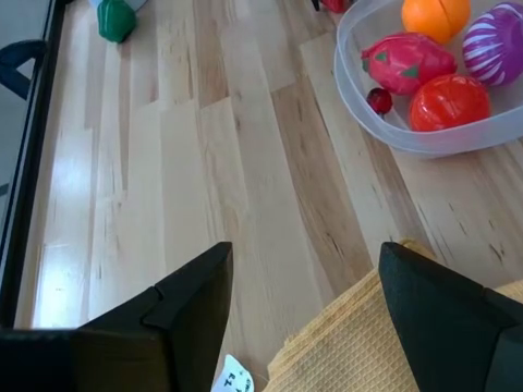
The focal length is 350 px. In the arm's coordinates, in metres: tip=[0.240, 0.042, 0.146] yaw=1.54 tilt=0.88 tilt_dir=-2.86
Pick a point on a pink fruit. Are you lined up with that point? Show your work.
Pink fruit: pixel (405, 59)
Where the gripper would land if lowered straight down: (371, 317)
Offset right in the picture ≈ 0.050 m
Offset up in the picture ≈ 0.191 m
Picture right, in the arm's axes = (cos(yaw), sin(yaw)) = (cos(1.54), sin(1.54)) = (0.031, 1.000)
Picture up, in the arm's axes = (-sin(yaw), cos(yaw)) = (-1.000, 0.031)
Move = offset right * picture right + offset up * picture up = 0.050 * (0.031, 1.000) + 0.191 * (-1.000, 0.031) = (-0.189, 0.056) m
New position = tip + move = (0.240, 0.042) + (-0.189, 0.056) = (0.051, 0.098) m
Distance to move = sqrt((-0.189)^2 + 0.056^2) = 0.197 m
Lined up (within 0.02 m)? 0.197 >= 0.02, so no
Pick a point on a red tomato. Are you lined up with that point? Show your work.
Red tomato: pixel (450, 100)
Where the gripper would land if lowered straight down: (371, 317)
Offset right in the picture ≈ 0.074 m
Offset up in the picture ≈ 0.143 m
Picture right, in the arm's axes = (cos(yaw), sin(yaw)) = (cos(1.54), sin(1.54)) = (0.031, 1.000)
Picture up, in the arm's axes = (-sin(yaw), cos(yaw)) = (-1.000, 0.031)
Move = offset right * picture right + offset up * picture up = 0.074 * (0.031, 1.000) + 0.143 * (-1.000, 0.031) = (-0.141, 0.078) m
New position = tip + move = (0.240, 0.042) + (-0.141, 0.078) = (0.099, 0.120) m
Distance to move = sqrt((-0.141)^2 + 0.078^2) = 0.161 m
Lined up (within 0.02 m)? 0.161 >= 0.02, so no
